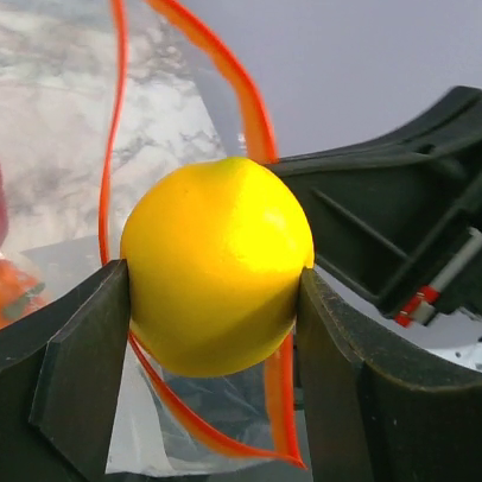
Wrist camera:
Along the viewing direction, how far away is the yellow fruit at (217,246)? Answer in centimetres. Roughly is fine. 13 centimetres
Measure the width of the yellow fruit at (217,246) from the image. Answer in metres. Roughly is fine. 0.06 metres
